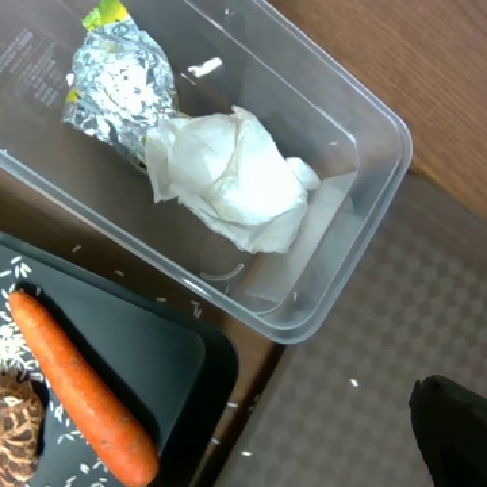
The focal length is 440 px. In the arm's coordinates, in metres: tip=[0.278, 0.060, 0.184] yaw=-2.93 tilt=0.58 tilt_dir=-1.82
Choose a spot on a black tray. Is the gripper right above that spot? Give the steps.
Black tray: at (165, 360)
Spot straight below the gripper: (121, 311)
Offset right in the image ≈ 0.030 m
Offset up in the image ≈ -0.033 m
Image right, in the arm's axes = (cos(yaw), sin(yaw)) = (cos(-2.93), sin(-2.93)) = (-0.978, -0.210)
Image up, in the arm's axes = (-sin(yaw), cos(yaw)) = (0.210, -0.978)
Move = offset right · image right + offset up · image up = 0.030 · (-0.978, -0.210) + (-0.033) · (0.210, -0.978) = (-0.036, 0.026) m
New position = tip + move = (0.278, 0.060) + (-0.036, 0.026) = (0.242, 0.086) m
Length of the move = √((-0.036)² + 0.026²) = 0.044 m
Lined up (within 0.02 m)? 0.044 ≥ 0.02, so no
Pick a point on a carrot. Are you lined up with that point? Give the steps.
Carrot: at (117, 437)
Spot straight below the gripper: (121, 311)
Offset right in the image ≈ -0.003 m
Offset up in the image ≈ -0.070 m
Image right, in the arm's axes = (cos(yaw), sin(yaw)) = (cos(-2.93), sin(-2.93)) = (-0.978, -0.210)
Image up, in the arm's axes = (-sin(yaw), cos(yaw)) = (0.210, -0.978)
Move = offset right · image right + offset up · image up = -0.003 · (-0.978, -0.210) + (-0.070) · (0.210, -0.978) = (-0.012, 0.069) m
New position = tip + move = (0.278, 0.060) + (-0.012, 0.069) = (0.266, 0.129) m
Length of the move = √((-0.012)² + 0.069²) = 0.070 m
Lined up (within 0.02 m)? 0.070 ≥ 0.02, so no
